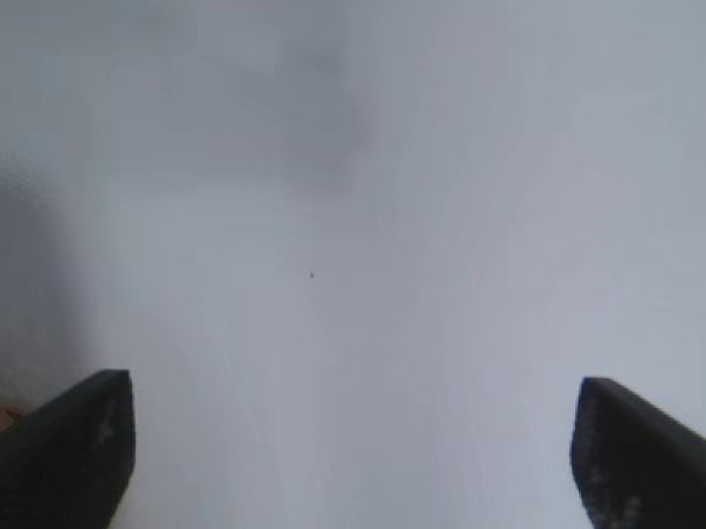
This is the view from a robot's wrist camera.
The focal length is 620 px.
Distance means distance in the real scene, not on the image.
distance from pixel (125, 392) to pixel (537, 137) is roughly 9 inches
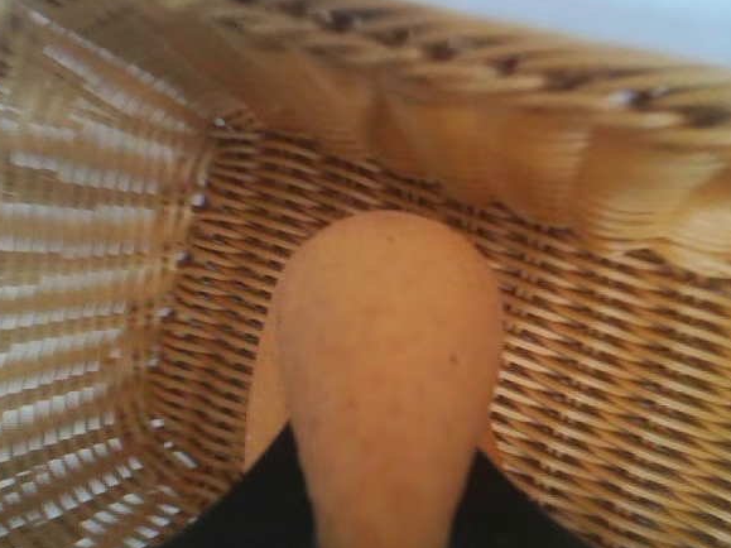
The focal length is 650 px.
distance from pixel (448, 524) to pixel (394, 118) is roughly 4 inches
